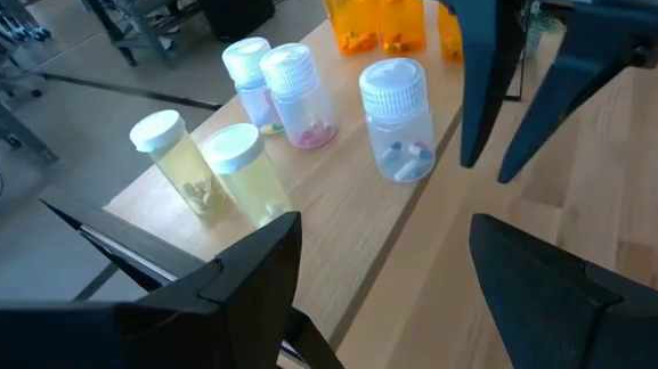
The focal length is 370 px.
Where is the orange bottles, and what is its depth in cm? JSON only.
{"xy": [368, 5], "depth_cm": 31.2}
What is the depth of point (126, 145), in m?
2.337
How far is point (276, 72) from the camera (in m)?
0.218
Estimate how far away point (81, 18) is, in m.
3.922
